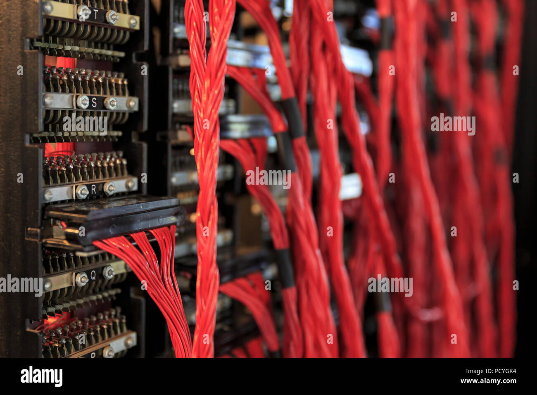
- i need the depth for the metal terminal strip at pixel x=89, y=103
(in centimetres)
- Roughly 46.9 centimetres.
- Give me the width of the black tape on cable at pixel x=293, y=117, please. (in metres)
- I'd estimate 0.011 metres.
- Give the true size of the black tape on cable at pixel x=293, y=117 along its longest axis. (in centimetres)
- Estimated 2.9 centimetres.
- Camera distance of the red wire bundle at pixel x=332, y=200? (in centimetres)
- Looks like 57.1 centimetres.
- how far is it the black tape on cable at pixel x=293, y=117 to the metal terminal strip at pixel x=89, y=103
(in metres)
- My estimate is 0.149 metres.
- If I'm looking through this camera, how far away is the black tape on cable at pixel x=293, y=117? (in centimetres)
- Maybe 54.2 centimetres.
